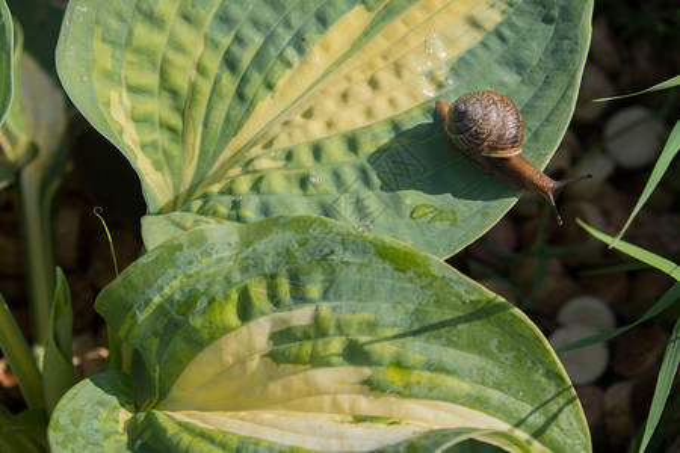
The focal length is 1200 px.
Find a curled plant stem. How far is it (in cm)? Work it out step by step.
Position in the image: (111, 332)
Endpoints: (98, 206), (117, 369)
Apparent size = √((117 - 98)² + (369 - 206)²) = 164 px
True size ≈ 5.1 cm
Depth = focal length · true size / apparent size = 1200 · 5.1 / 164 = 37.3 cm
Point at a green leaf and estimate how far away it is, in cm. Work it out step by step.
Position in the image: (59, 346)
Endpoints: (50, 412), (61, 269)
Apparent size = √((61 - 50)² + (412 - 269)²) = 143 px
True size ≈ 4.5 cm
Depth = focal length · true size / apparent size = 1200 · 4.5 / 143 = 37.8 cm
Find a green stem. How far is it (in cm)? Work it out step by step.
Position in the image: (38, 243)
Endpoints: (34, 162), (43, 343)
Apparent size = √((43 - 34)² + (343 - 162)²) = 181 px
True size ≈ 6.6 cm
Depth = focal length · true size / apparent size = 1200 · 6.6 / 181 = 43.8 cm
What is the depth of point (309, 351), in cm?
32.2
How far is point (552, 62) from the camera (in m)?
0.367
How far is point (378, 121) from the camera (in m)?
0.372
